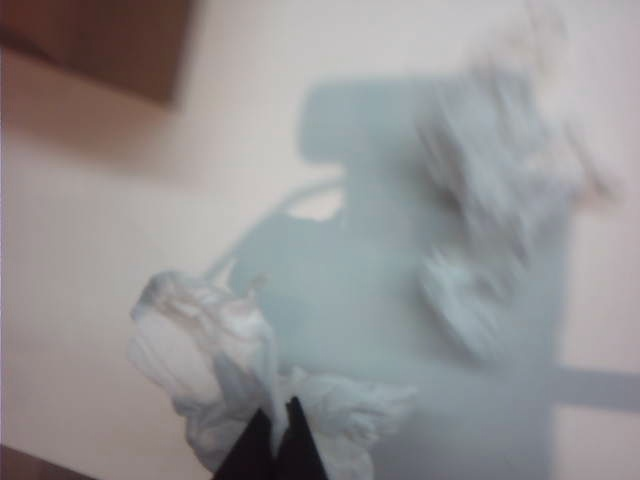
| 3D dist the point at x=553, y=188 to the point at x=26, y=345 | 0.238 meters |
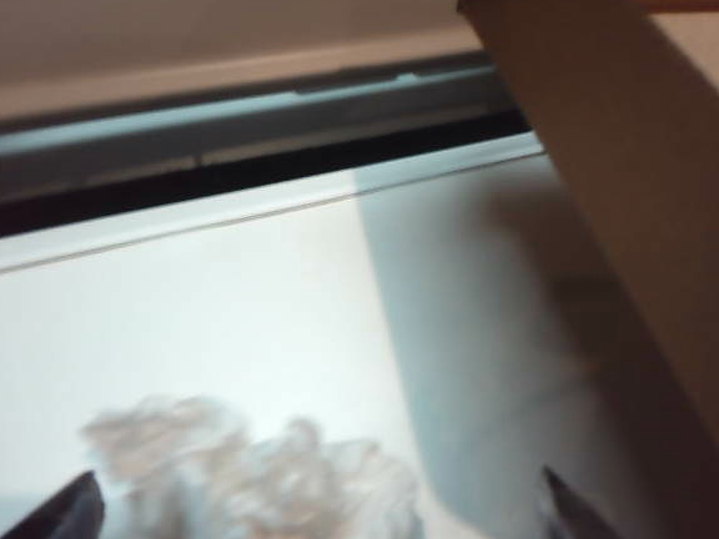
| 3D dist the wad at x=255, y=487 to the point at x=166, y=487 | 0.022 meters |
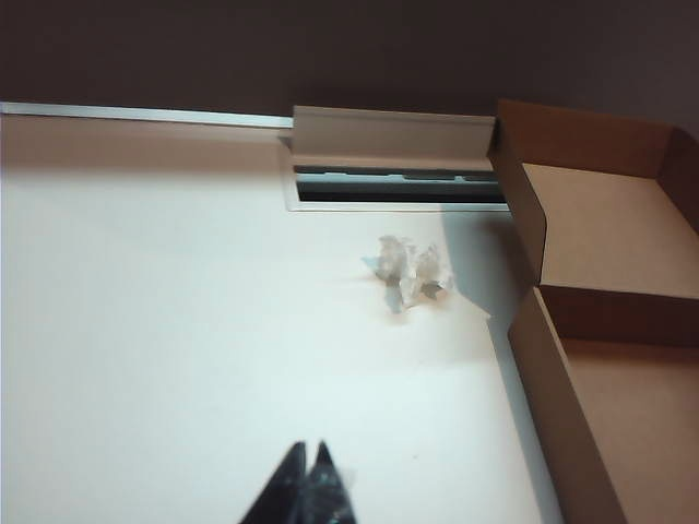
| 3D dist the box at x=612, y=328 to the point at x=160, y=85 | 0.506 meters |
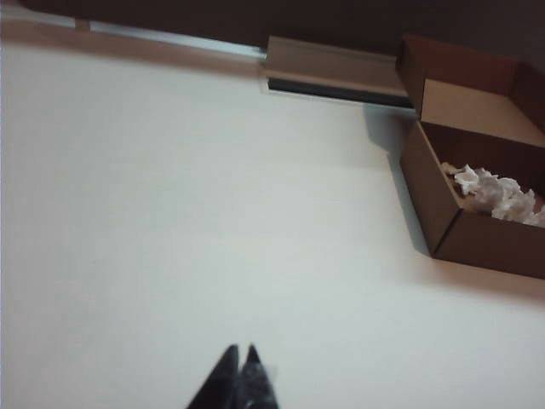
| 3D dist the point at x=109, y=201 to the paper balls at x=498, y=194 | 0.416 meters |
